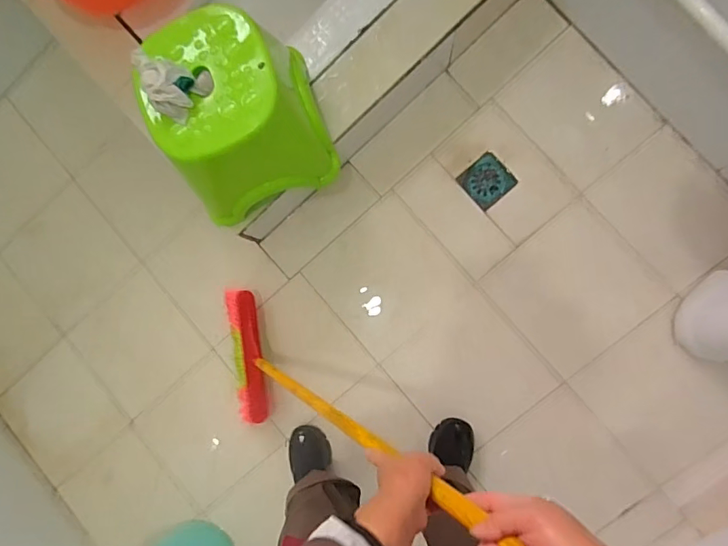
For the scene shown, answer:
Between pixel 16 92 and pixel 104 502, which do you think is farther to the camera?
pixel 16 92

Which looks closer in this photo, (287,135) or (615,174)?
(287,135)

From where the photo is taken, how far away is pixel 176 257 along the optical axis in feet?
3.92

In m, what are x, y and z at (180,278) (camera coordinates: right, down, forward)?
(-0.480, 0.016, 1.204)

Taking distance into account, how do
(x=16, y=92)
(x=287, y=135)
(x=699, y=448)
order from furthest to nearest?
(x=16, y=92) → (x=699, y=448) → (x=287, y=135)

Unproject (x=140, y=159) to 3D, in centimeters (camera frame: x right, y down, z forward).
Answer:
(-54.8, -27.2, 114.3)

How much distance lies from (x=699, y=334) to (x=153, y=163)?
1300 millimetres

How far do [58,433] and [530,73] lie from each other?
1.51 metres

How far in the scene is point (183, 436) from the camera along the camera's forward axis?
120.4 cm

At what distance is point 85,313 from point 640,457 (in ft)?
4.74

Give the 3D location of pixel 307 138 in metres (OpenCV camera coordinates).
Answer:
(-0.113, -0.255, 0.932)

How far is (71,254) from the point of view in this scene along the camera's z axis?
127.7cm

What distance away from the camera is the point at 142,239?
1189 mm

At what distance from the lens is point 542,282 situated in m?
1.16

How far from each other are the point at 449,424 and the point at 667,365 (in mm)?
504

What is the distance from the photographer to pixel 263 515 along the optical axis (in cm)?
117.8

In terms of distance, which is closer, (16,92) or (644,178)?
(644,178)

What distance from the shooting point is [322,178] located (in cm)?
100.5

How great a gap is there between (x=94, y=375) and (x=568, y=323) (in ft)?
4.03

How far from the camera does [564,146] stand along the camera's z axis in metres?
1.17

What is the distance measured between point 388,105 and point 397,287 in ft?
1.44

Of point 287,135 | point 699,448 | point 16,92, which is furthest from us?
point 16,92

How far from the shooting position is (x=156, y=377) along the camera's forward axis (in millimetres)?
1226
